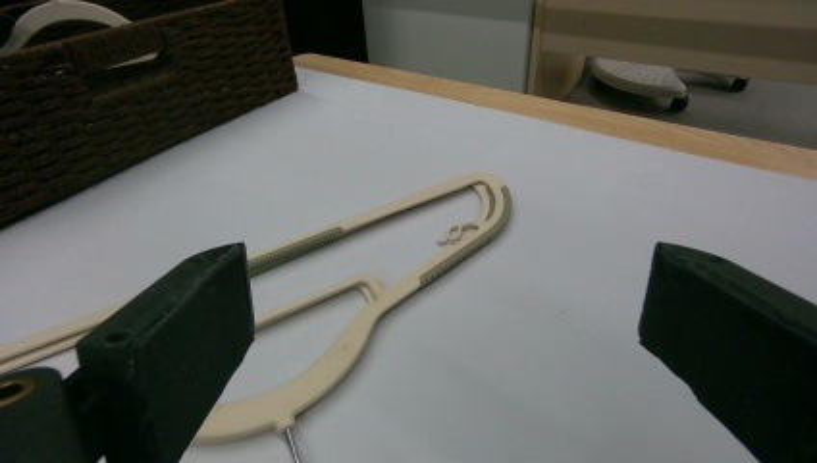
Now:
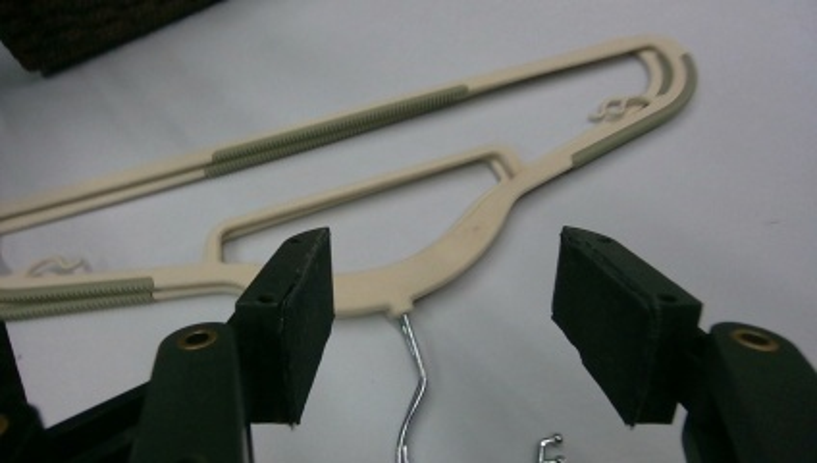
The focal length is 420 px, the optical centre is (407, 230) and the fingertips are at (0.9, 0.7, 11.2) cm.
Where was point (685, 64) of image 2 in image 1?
[503, 194]
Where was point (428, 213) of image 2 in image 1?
[310, 337]
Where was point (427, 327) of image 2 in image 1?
[307, 437]
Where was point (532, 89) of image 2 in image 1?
[395, 223]
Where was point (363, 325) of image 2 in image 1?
[256, 443]
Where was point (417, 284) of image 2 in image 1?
[298, 400]
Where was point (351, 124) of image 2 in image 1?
[248, 268]
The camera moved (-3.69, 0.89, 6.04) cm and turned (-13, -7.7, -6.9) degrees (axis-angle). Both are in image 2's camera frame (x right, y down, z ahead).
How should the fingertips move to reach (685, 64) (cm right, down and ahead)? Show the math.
In image 1: (503, 194)
Lens distortion: small
Without the rotation = (503, 194) rotated by (13, 7.7, 6.9) degrees = (581, 107)
Shift in x = 581 - 685 = -104 px
Pixels from centre = 581 - 407 = 174 px
Depth = (focal length · move right - pixels from centre · move ahead) / shift = (420 · (-3.69) - 174 · 6.04) / (-104) = (-1549.8 - 1050.96) / (-104) = -2600.76 / (-104) = 25.0 cm
Right of the camera ≈ 16.7 cm
Down from the camera ≈ -10.0 cm
From the fingertips = (right, down, depth) - fingertips = (16.7, -10.0, 25.0) - (0.9, 0.7, 11.2) = (15.8, -10.7, 13.8) cm
Is that point where the fingertips would close? no
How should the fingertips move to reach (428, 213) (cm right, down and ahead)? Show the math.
In image 1: (310, 337)
Lens distortion: small
Without the rotation = (310, 337) rotated by (13, 7.7, 6.9) degrees = (364, 230)
Shift in x = 364 - 428 = -64 px
Pixels from centre = 364 - 407 = -43 px
Depth = (focal length · move right - pixels from centre · move ahead) / shift = (420 · (-3.69) - (-43) · 6.04) / (-64) = (-1549.8 - (-259.72)) / (-64) = -1290.08 / (-64) = 20.2 cm
Right of the camera = (x - centre x) · depth / focal length = (428 - 407) · 20.2 / 420 = 1.0 cm
Down from the camera = (y - centre y) · depth / focal length = (213 - 230) · 20.2 / 420 = -0.8 cm
From the fingertips = (right, down, depth) - fingertips = (1.0, -0.8, 20.2) - (0.9, 0.7, 11.2) = (0.1, -1.5, 9.0) cm
Is that point where the fingertips would close? no
